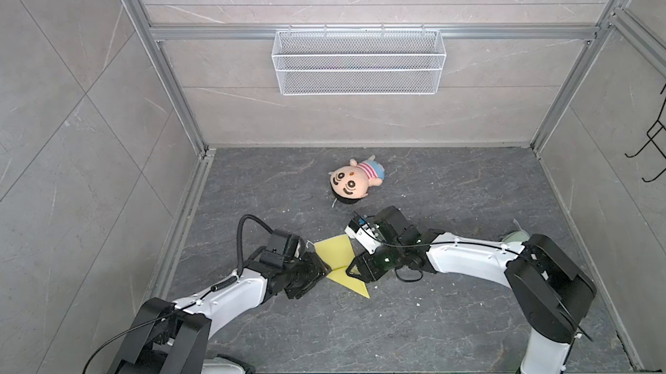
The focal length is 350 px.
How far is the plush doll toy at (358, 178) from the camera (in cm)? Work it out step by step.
Edges: (332, 192), (383, 165)
Physical size ≈ 18.3 cm
Size in pixels = √((383 − 332)² + (192 − 165)²) = 58 px
Distance = focal length × physical size ÷ size in pixels = 350 × 18.3 ÷ 58 = 110.4 cm
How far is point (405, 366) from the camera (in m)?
0.792
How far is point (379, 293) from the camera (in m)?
0.901
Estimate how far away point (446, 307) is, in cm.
87.8
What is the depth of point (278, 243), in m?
0.720
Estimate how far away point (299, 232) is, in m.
1.010
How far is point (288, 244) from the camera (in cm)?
73.4
